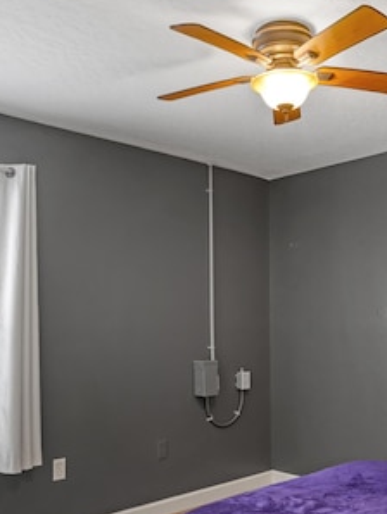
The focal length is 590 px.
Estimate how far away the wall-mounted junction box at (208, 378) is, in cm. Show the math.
Edge pixels: (206, 359), (206, 398)
Actual size ≈ 27.7 cm
Apparent size = 398 − 359 = 39 px
Depth = focal length × actual size ÷ apparent size = 590 × 27.7 ÷ 39 = 419.1 cm
